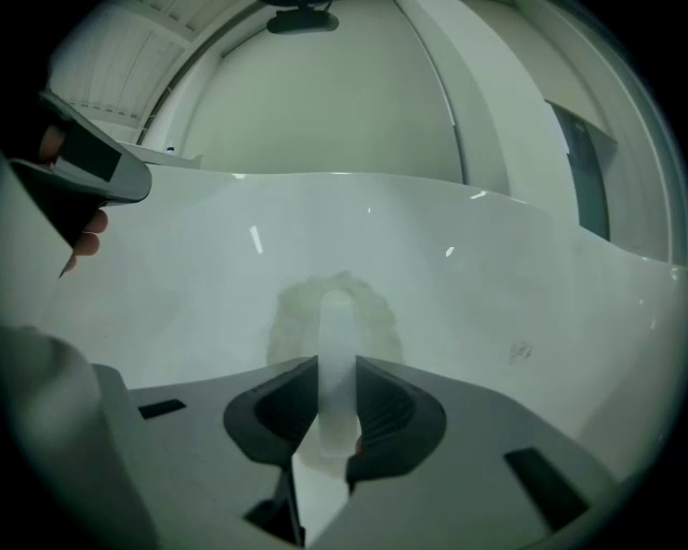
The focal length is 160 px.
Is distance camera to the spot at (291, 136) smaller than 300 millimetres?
no
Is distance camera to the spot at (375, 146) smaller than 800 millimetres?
yes
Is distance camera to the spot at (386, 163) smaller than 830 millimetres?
yes
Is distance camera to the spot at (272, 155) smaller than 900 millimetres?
yes
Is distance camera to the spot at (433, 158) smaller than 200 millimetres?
no
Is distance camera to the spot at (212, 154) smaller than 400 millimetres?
no
